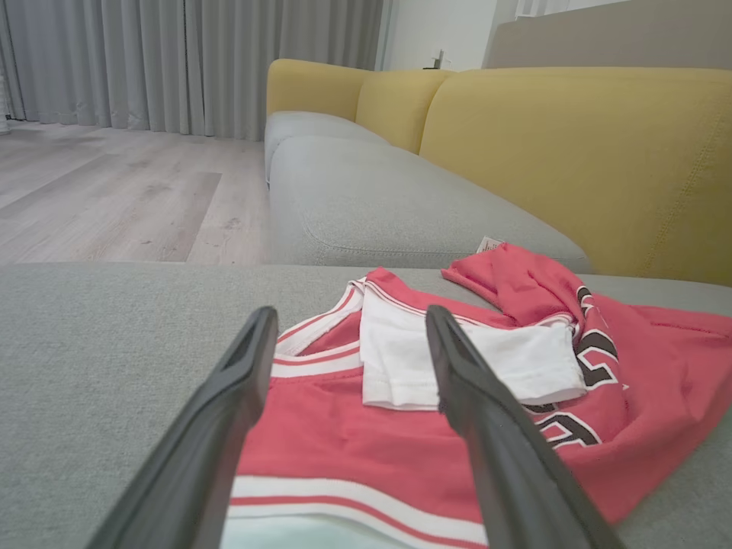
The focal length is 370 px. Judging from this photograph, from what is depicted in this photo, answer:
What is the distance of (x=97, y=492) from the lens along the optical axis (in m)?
0.150

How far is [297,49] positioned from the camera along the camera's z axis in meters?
3.172

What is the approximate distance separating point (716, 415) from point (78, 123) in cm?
396.6

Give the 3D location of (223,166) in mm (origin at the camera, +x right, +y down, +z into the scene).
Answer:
(-892, -675, 2319)

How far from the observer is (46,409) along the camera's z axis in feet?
0.609

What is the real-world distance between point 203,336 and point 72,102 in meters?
3.721

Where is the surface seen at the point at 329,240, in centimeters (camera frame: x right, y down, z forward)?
(-5.8, -5.3, 58.7)

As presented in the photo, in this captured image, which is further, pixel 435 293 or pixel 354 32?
pixel 354 32

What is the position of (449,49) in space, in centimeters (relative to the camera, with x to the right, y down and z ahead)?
(45.0, -121.5, 205.5)

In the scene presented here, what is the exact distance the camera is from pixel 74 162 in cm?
197.2

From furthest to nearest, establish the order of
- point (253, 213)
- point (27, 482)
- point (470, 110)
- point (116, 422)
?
point (253, 213) → point (470, 110) → point (116, 422) → point (27, 482)

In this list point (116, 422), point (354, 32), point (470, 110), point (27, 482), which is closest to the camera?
point (27, 482)

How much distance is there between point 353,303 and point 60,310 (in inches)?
8.71

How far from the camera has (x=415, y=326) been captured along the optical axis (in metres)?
0.267

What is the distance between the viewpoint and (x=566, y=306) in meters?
0.283

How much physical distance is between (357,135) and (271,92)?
1205 millimetres

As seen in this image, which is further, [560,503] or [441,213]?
[441,213]

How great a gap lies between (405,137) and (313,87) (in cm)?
117.3

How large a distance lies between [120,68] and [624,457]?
12.481 ft

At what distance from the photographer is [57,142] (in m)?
2.282

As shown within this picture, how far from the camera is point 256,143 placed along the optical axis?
315.2 cm

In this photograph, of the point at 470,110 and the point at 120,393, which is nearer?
the point at 120,393

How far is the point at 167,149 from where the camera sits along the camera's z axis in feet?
8.295
